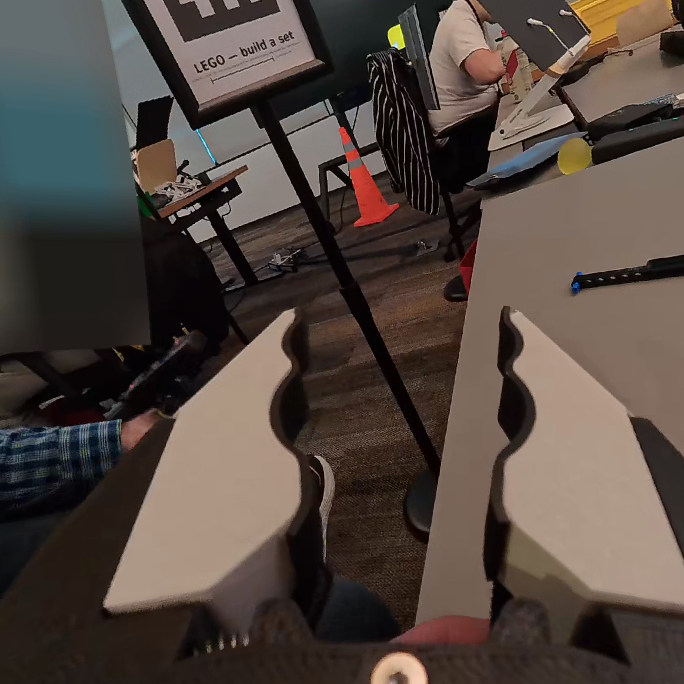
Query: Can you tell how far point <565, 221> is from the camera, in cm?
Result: 44 centimetres, roughly.
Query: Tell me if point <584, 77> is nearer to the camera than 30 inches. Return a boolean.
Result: false
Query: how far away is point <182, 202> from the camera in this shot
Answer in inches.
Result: Estimated at 105 inches.
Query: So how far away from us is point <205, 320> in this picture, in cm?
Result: Roughly 164 centimetres from the viewpoint.
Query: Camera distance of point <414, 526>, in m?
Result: Its depth is about 1.06 metres.
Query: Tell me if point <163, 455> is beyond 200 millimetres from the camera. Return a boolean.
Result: false
